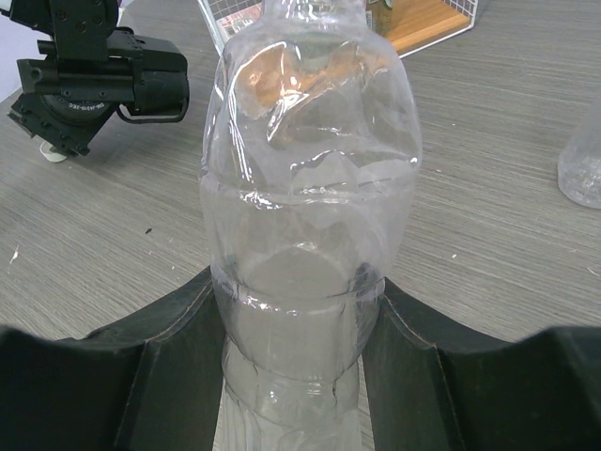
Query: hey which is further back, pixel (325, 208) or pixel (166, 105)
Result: Pixel (166, 105)
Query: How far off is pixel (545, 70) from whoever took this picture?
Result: 15.2 inches
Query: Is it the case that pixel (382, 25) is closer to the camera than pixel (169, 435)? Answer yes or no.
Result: No
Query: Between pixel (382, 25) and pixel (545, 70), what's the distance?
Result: 7.3 inches
